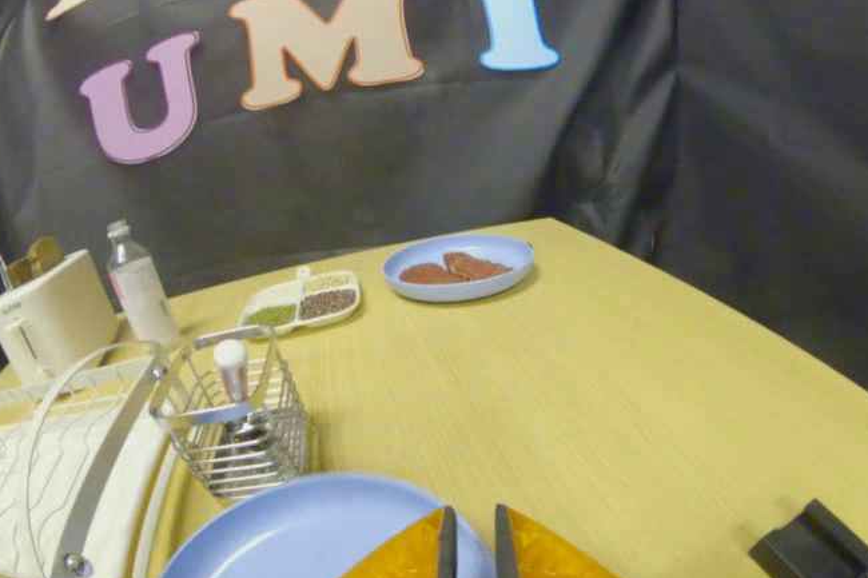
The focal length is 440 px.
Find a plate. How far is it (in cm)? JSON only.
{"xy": [508, 251], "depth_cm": 57.4}
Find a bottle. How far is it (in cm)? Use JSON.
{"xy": [134, 275], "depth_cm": 38.7}
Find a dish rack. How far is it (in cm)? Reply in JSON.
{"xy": [241, 438], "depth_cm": 24.2}
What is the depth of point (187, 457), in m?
0.22
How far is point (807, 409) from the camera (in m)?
0.29
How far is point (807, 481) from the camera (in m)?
0.23
